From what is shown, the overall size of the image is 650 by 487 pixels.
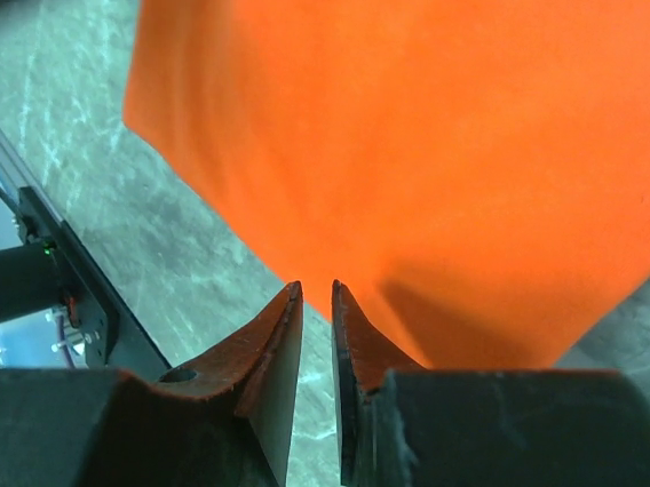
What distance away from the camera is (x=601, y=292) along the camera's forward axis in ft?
0.381

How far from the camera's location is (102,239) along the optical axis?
36.2 centimetres

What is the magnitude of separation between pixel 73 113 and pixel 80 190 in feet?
0.204

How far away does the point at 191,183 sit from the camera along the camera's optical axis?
229 millimetres

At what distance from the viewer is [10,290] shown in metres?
0.379

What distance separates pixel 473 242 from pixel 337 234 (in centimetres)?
5.9

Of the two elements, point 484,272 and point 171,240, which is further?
point 171,240

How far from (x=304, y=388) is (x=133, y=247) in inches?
6.97

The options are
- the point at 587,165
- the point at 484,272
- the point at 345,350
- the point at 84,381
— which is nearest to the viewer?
the point at 84,381

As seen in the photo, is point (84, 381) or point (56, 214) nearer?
point (84, 381)

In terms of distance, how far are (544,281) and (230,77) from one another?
0.490 ft

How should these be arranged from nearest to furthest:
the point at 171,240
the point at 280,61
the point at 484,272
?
the point at 484,272 → the point at 280,61 → the point at 171,240

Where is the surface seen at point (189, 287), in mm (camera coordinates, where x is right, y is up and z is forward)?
(-84, -27, 280)

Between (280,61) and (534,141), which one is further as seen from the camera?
(280,61)

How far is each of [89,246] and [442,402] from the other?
410 millimetres

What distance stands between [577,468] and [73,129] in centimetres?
39.7

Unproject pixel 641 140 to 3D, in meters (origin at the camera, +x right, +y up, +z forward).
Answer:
(0.076, 0.025, 0.106)

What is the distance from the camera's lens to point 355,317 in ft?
0.363

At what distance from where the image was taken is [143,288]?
0.329 meters

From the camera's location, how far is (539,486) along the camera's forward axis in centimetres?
2.9

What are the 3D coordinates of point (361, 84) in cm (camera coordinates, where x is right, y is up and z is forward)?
(1.3, 5.6, 15.5)

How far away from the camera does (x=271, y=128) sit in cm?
18.7

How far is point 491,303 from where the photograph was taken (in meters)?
0.137
